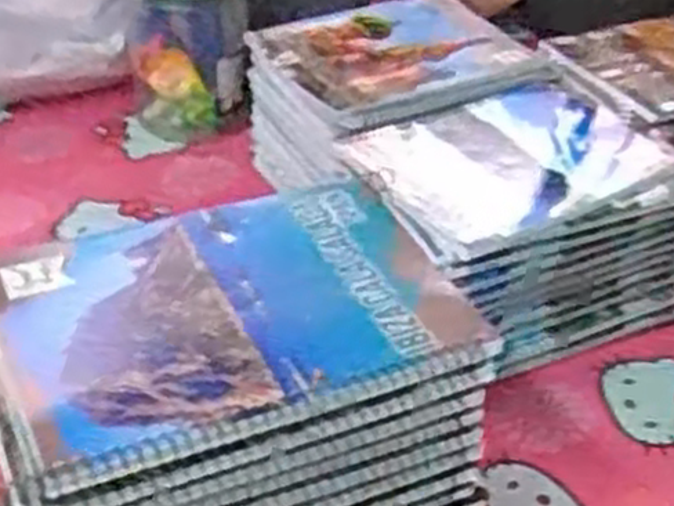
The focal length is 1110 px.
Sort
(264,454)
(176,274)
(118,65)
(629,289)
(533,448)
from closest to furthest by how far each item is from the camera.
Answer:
1. (264,454)
2. (176,274)
3. (533,448)
4. (629,289)
5. (118,65)

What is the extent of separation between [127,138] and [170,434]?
58.7 centimetres

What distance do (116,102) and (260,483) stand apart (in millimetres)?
608

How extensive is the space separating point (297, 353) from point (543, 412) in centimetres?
28.5

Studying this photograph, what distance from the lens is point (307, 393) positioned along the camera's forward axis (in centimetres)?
46.4

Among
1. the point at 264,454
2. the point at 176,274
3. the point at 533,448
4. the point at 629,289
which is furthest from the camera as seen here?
the point at 629,289

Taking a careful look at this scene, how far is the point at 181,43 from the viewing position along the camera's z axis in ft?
3.120

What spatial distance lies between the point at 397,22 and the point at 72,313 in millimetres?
496

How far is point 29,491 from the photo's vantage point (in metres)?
0.427

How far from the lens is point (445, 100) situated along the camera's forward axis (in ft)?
2.692

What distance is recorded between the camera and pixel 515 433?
698 mm

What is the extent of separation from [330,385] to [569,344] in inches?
13.17

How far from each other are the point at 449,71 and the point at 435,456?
422 mm

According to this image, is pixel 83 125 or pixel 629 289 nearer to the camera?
pixel 629 289

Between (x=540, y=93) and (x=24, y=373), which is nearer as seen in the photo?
(x=24, y=373)

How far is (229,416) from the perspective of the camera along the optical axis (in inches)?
17.73

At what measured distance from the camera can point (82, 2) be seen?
86.8 centimetres

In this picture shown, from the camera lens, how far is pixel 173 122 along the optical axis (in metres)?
0.987

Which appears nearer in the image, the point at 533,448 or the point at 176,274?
the point at 176,274

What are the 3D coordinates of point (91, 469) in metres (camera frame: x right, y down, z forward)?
(-0.092, 0.082, 0.429)

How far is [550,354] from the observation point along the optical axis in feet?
2.475

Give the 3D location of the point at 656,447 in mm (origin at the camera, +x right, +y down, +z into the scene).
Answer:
(203, 124, 693)

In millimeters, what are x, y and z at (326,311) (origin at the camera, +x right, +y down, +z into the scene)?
(-5, 27, 505)
